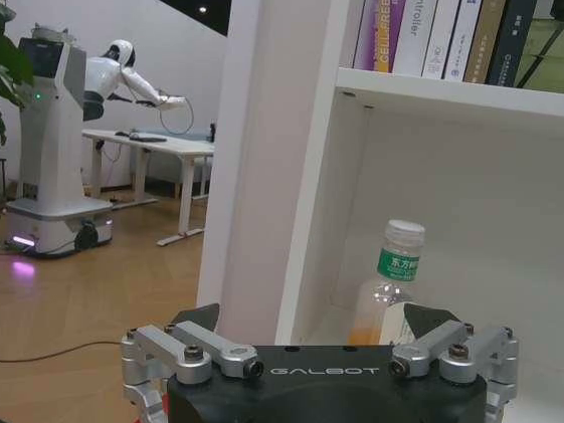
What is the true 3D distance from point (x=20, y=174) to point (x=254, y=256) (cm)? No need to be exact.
230 cm
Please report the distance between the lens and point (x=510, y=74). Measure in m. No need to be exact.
0.38 m
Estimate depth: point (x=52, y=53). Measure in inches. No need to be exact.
89 in
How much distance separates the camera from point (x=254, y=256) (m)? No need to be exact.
0.73 m
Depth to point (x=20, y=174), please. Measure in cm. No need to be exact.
241 cm
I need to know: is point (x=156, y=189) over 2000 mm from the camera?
Yes
